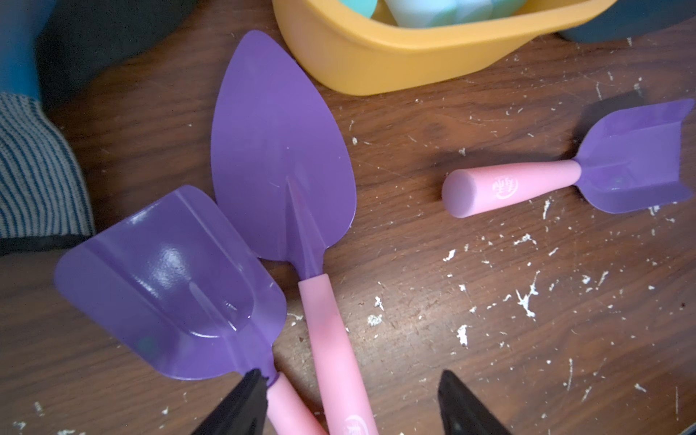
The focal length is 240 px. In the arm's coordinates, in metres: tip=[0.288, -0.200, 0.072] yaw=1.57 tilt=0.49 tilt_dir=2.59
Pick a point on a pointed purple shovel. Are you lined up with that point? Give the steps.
Pointed purple shovel: at (284, 182)
Going straight down, the gripper lands at: (331, 336)
Offset right in the picture ≈ -0.022 m
Offset up in the picture ≈ 0.075 m
Picture right, in the arm's axes = (cos(yaw), sin(yaw)) = (cos(1.57), sin(1.57)) = (0.001, 1.000)
Picture up, in the arm's axes = (-sin(yaw), cos(yaw)) = (-1.000, 0.001)
Move = offset right × picture right + offset up × picture up = -0.022 × (0.001, 1.000) + 0.075 × (-1.000, 0.001) = (-0.075, -0.022) m
Goal = tip + move = (0.288, -0.200) + (-0.075, -0.022) = (0.213, -0.222) m
Length of the move = √((-0.075)² + (-0.022)²) = 0.078 m
Lined up (within 0.02 m)? 0.078 ≥ 0.02, so no
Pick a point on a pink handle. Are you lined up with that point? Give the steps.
Pink handle: at (342, 387)
Going straight down, the gripper lands at: (331, 336)
Offset right in the picture ≈ 0.003 m
Offset up in the picture ≈ -0.022 m
Picture right, in the arm's axes = (cos(yaw), sin(yaw)) = (cos(1.57), sin(1.57)) = (0.001, 1.000)
Picture up, in the arm's axes = (-sin(yaw), cos(yaw)) = (-1.000, 0.001)
Move = offset right × picture right + offset up × picture up = 0.003 × (0.001, 1.000) + (-0.022) × (-1.000, 0.001) = (0.022, 0.003) m
Goal = tip + move = (0.288, -0.200) + (0.022, 0.003) = (0.310, -0.197) m
Length of the move = √(0.022² + 0.003²) = 0.022 m
Lined up (within 0.02 m)? 0.022 ≥ 0.02, so no
